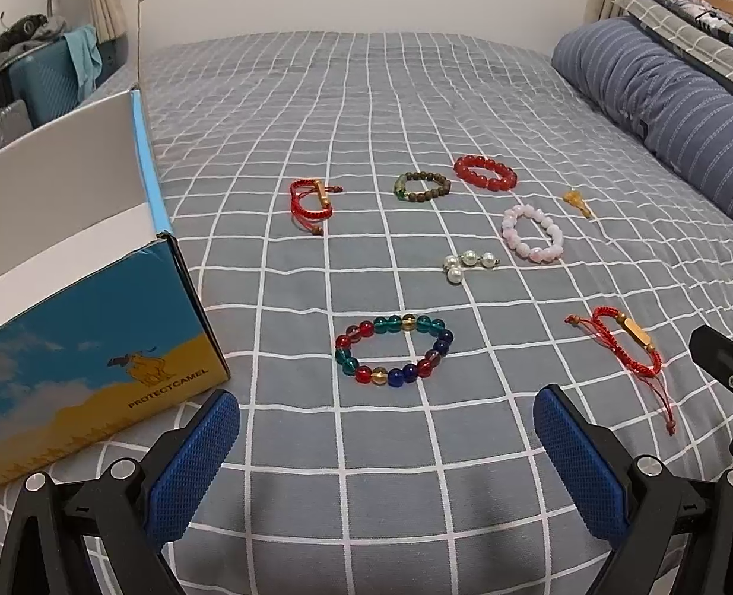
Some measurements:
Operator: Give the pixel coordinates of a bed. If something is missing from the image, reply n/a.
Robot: (389, 526)
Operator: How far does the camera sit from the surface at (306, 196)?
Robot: Depth: 33.7 cm.
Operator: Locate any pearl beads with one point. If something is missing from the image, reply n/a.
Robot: (469, 257)
